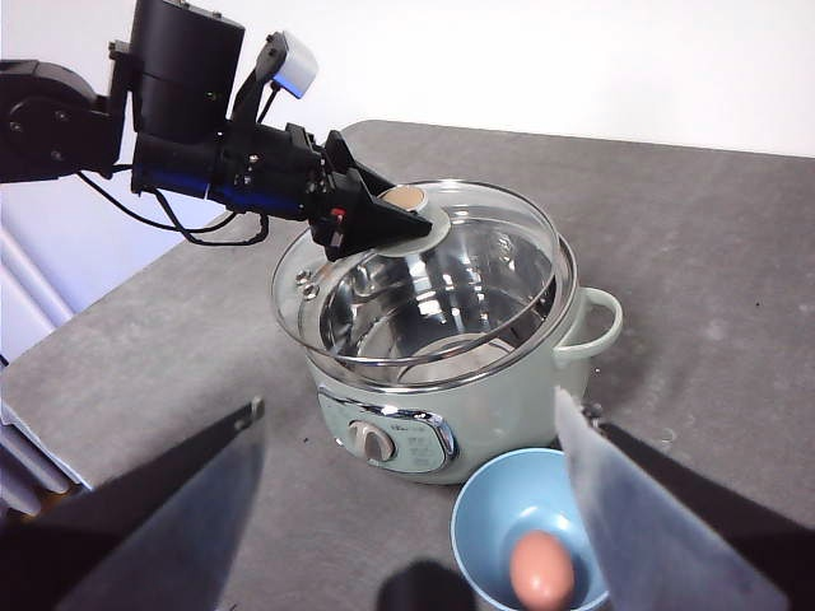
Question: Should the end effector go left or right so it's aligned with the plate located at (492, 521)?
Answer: To grasp the plate located at (492, 521), the jaws have to slide right.

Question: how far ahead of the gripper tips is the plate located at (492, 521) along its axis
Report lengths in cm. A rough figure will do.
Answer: Along the gripper's pointing direction, the plate located at (492, 521) lies ahead of the fingertips by 22 centimetres.

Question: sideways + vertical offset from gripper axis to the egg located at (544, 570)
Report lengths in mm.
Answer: To center the egg located at (544, 570) on the tool axis, the gripper moves 84 millimetres right and 229 millimetres down.

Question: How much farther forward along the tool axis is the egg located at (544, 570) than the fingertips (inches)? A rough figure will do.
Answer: The remaining forward travel before the fingers are even with the egg located at (544, 570) is 7 inches.

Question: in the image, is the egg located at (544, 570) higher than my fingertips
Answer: No.

